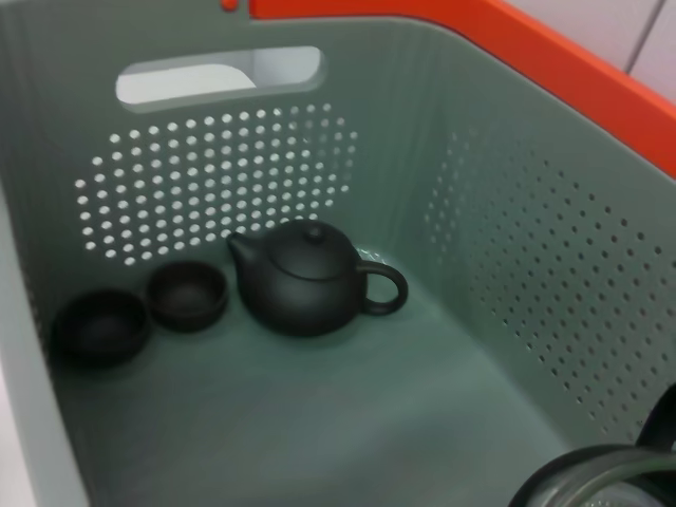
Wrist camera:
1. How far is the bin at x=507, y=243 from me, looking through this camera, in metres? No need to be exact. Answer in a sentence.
Seen from the camera, the bin at x=507, y=243 lies at a depth of 0.36 m.
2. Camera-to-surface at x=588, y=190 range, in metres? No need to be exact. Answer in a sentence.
The z-distance from the camera to the surface at x=588, y=190 is 0.31 m.
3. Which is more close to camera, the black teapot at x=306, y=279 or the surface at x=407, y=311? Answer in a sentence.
Looking at the black teapot at x=306, y=279 and the surface at x=407, y=311, the camera sits closer to the black teapot at x=306, y=279.
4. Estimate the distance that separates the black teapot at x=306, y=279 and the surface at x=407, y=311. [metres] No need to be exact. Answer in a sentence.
The black teapot at x=306, y=279 and the surface at x=407, y=311 sit about 0.09 m from each other.
